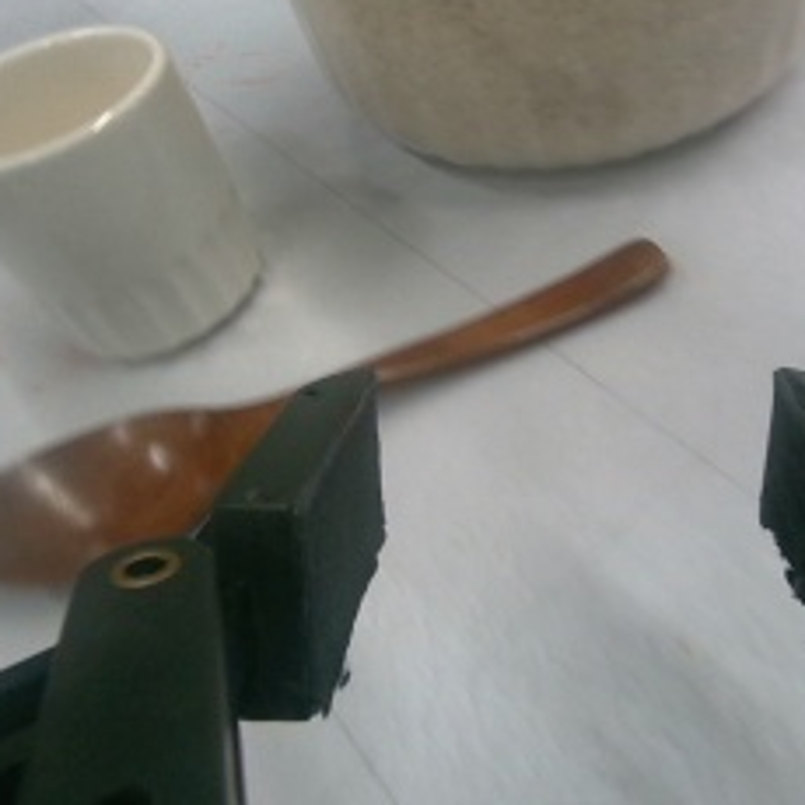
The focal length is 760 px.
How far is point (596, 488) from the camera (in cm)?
16.9
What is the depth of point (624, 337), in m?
0.19
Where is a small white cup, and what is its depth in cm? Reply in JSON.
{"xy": [61, 148], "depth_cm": 16.3}
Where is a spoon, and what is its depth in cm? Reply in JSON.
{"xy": [124, 484], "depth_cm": 18.2}
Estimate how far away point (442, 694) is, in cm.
14.6
